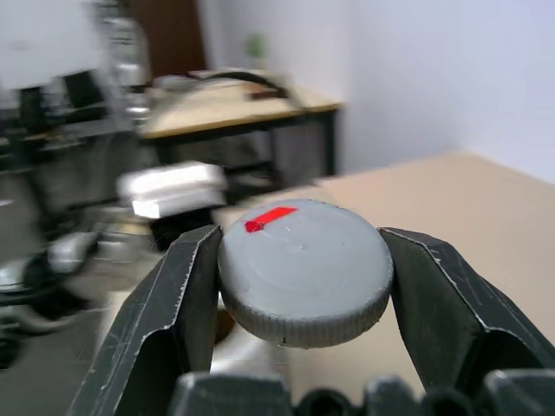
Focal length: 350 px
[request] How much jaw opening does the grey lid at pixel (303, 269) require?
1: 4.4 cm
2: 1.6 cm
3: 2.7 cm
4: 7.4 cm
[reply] 1
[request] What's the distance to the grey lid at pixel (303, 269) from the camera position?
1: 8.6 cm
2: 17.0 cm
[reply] 1
